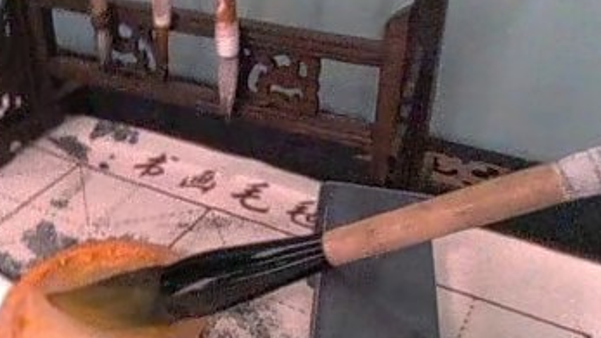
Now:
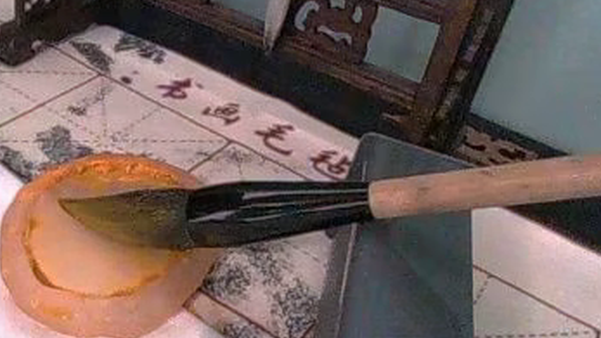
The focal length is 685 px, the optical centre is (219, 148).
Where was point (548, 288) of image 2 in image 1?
[534, 301]
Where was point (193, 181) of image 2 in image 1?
[172, 255]
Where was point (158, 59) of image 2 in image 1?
[132, 140]
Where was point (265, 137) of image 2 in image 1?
[242, 199]
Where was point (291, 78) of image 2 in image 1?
[262, 136]
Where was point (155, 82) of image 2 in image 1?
[131, 163]
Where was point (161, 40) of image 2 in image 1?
[135, 121]
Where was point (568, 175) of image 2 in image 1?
[496, 197]
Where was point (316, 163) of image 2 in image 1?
[293, 216]
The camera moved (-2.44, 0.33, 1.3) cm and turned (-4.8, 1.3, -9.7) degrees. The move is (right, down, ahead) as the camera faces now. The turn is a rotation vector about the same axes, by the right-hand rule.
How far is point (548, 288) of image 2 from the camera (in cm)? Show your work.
Match in image 1: (534, 301)
Lens distortion: small
With the camera's turn undone = (534, 301) rotated by (4.8, -1.3, 9.7) degrees = (485, 289)
Shift in x = 485 - 548 = -63 px
Pixels from centre = 485 - 219 = 266 px
Depth = (focal length * move right - pixels from centre * move ahead) / shift = (685 * (-2.44) - 266 * 1.3) / (-63) = (-1671.4 - 345.8) / (-63) = -2017.2 / (-63) = 32.0 cm
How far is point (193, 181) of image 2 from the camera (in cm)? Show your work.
Match in image 1: (172, 255)
Lens distortion: small
With the camera's turn undone = (172, 255) rotated by (4.8, -1.3, 9.7) degrees = (144, 187)
Shift in x = 144 - 193 = -49 px
Pixels from centre = 144 - 219 = -75 px
Depth = (focal length * move right - pixels from centre * move ahead) / shift = (685 * (-2.44) - (-75) * 1.3) / (-49) = (-1671.4 - (-97.5)) / (-49) = -1573.9 / (-49) = 32.1 cm
